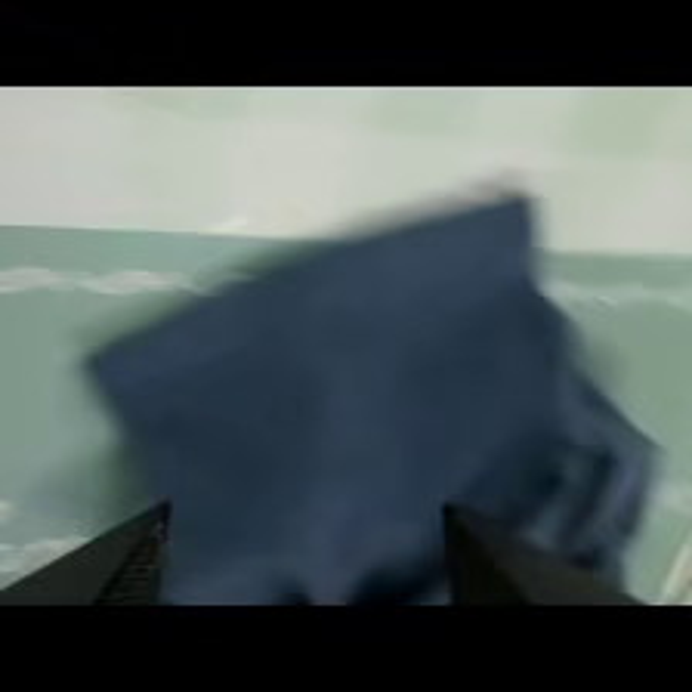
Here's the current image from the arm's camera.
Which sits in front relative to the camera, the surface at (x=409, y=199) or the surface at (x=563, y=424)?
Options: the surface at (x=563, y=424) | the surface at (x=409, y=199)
the surface at (x=409, y=199)

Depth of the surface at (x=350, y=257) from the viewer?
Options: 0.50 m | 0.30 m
0.30 m

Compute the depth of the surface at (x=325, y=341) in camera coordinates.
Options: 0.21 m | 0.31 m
0.31 m

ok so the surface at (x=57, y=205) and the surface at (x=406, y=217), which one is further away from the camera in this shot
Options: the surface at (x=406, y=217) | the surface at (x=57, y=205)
the surface at (x=406, y=217)

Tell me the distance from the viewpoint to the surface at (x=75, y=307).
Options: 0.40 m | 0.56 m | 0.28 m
0.28 m

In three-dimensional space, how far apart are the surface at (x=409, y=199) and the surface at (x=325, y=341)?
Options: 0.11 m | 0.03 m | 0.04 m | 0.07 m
0.07 m

